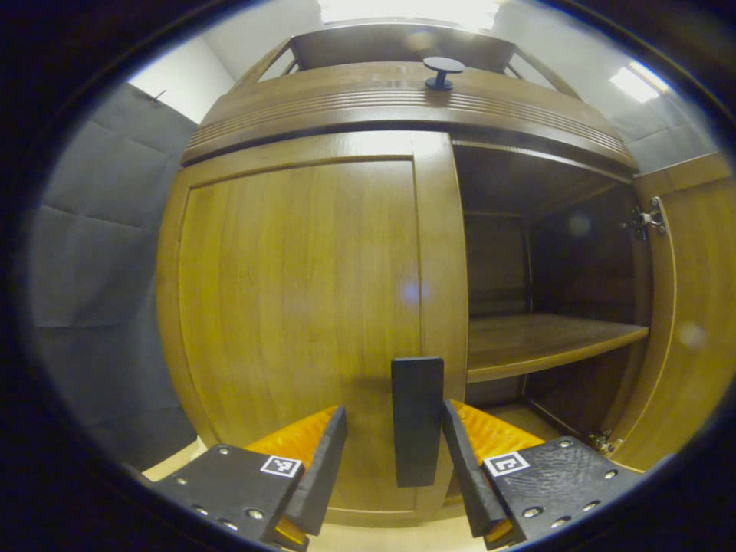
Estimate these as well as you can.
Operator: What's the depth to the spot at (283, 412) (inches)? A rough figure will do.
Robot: 5 in
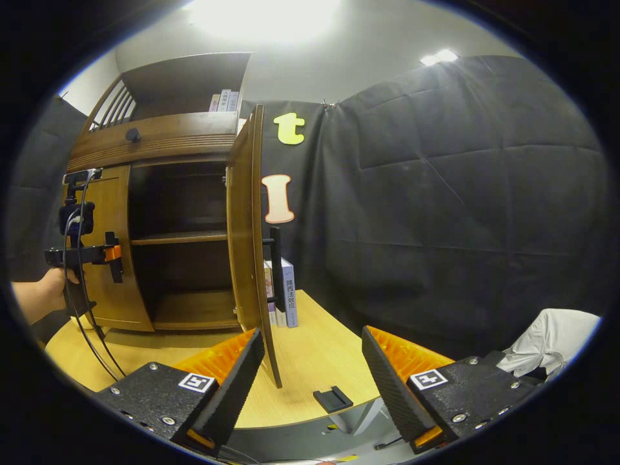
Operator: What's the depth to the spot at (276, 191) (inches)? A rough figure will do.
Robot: 49 in
